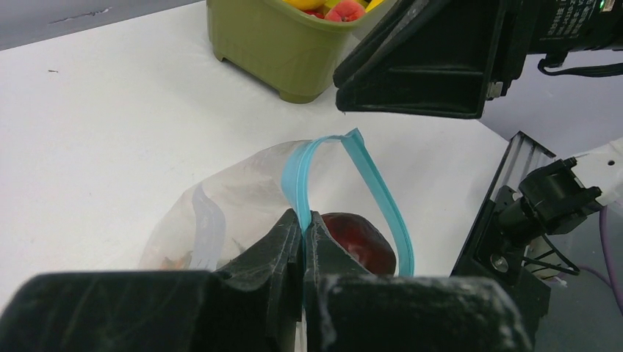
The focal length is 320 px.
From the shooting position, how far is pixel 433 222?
50.5cm

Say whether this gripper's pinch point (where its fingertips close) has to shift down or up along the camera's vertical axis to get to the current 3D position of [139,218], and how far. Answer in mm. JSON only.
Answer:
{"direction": "down", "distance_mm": 30}

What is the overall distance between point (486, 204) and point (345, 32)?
37.5 cm

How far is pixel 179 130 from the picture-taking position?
18.35 inches

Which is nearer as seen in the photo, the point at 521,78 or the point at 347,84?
the point at 347,84

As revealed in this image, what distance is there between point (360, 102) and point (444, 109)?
0.157 ft

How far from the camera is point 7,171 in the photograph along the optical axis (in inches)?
14.29

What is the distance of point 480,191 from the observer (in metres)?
0.580

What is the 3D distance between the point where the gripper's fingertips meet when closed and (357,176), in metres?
0.372

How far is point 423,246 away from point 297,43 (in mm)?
351

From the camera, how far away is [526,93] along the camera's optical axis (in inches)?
26.55

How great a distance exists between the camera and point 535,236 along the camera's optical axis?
1.594ft

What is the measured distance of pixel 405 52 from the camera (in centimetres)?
17.5

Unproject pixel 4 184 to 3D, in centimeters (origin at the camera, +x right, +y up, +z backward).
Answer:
(-35.0, -0.5, -35.4)

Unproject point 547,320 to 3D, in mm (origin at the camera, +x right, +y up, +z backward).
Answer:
(333, -203, -453)

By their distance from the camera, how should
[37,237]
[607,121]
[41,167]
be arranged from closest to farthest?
[37,237], [41,167], [607,121]

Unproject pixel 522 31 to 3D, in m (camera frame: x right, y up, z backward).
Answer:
(0.106, 0.076, -0.161)

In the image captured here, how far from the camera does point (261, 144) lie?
49.4 cm

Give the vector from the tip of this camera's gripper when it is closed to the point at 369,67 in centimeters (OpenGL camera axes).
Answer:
(3.5, 8.0, -3.1)

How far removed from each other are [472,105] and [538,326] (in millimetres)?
429

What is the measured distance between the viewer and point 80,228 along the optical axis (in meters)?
0.350

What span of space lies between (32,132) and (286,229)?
45.7 centimetres

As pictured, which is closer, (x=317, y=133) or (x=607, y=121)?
(x=317, y=133)

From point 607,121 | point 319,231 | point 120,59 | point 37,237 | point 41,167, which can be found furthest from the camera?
point 607,121

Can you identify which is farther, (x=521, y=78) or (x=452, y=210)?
(x=521, y=78)

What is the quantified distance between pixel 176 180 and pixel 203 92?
18.2 centimetres

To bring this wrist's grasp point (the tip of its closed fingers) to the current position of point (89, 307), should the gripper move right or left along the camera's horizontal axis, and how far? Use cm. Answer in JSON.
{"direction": "left", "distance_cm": 1.8}
